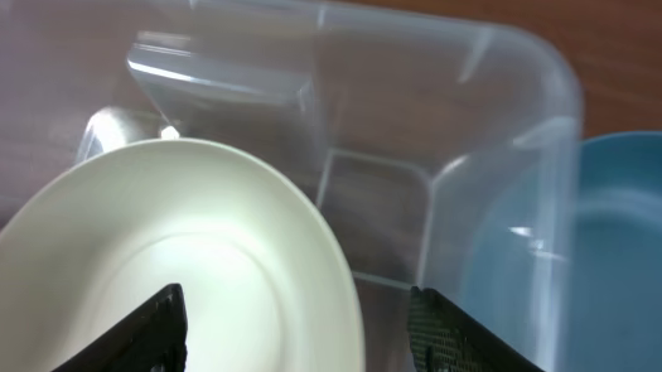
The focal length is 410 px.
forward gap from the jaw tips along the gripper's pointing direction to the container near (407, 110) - 12.3 cm
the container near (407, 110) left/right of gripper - Right
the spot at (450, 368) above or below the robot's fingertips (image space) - Below
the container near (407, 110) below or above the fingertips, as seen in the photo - Above
